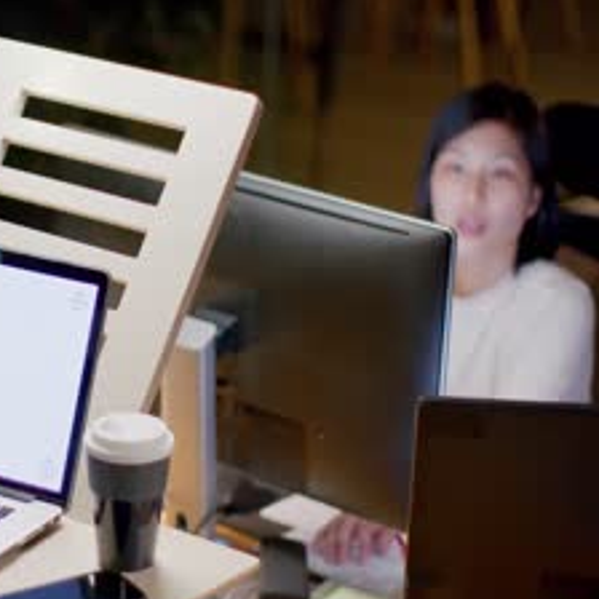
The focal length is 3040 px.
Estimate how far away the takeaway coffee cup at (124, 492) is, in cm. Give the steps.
Opposite edges: (128, 411), (128, 573)
Real size ≈ 14.6 cm
Size in the image = 573 - 411 = 162 px
Depth = focal length * real size / size in the image = 3040 * 14.6 / 162 = 274.0 cm
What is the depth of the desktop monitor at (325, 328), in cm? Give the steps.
Opposite edges: (356, 202), (281, 484)
Real size ≈ 29.4 cm
Size in the image = sqrt((356 - 281)^2 + (484 - 202)^2) = 292 px
Depth = focal length * real size / size in the image = 3040 * 29.4 / 292 = 306.1 cm
